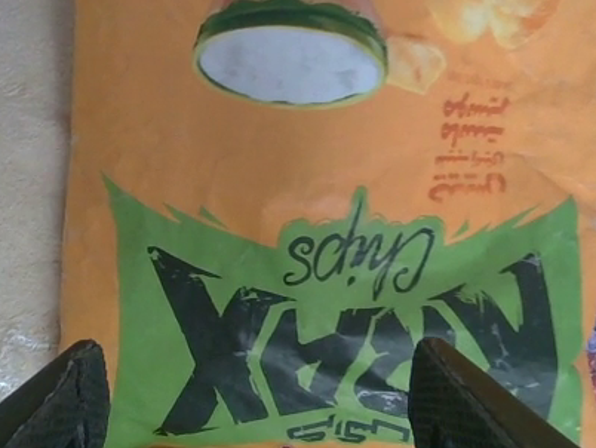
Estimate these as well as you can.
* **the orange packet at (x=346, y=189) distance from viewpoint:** 0.131m
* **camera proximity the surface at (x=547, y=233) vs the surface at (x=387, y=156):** the surface at (x=387, y=156)
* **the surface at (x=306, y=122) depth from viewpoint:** 0.126m
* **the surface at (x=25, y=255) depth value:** 0.144m
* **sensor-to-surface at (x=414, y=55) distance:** 0.129m
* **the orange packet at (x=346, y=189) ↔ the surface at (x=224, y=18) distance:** 0.046m
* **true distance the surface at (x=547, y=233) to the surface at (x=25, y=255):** 0.135m
